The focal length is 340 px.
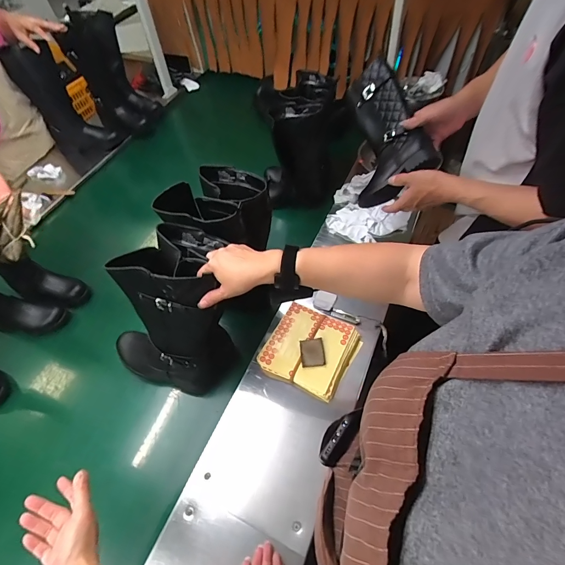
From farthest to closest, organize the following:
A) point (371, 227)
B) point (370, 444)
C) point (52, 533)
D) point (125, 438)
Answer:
point (371, 227) > point (125, 438) > point (52, 533) > point (370, 444)

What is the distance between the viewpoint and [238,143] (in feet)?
5.426

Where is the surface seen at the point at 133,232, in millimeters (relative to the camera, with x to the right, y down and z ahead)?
(-575, -191, 1295)

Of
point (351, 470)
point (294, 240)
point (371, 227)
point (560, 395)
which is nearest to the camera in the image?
point (560, 395)

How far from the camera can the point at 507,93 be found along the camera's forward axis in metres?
0.594

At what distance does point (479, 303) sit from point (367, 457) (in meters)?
0.161

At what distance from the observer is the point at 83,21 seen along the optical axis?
1.073 metres

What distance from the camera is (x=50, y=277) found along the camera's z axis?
0.869 metres

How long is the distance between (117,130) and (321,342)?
1195 millimetres

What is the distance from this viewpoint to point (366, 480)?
0.925 feet

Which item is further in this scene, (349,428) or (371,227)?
(371,227)

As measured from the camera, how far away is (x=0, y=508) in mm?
682

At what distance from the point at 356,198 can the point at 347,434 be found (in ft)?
2.412

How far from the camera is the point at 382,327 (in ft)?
2.599

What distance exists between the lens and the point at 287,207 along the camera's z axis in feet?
3.348

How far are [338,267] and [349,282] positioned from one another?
27mm

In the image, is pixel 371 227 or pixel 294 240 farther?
pixel 294 240

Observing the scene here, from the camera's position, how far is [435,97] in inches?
38.75

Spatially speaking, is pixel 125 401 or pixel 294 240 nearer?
pixel 125 401

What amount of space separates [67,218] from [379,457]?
127.6 centimetres

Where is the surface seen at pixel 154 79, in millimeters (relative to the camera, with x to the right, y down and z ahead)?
(-535, -849, 1406)

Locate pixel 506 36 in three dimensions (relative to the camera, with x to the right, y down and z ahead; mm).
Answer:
(862, -946, 1294)

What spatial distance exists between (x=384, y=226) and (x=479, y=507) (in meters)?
0.852
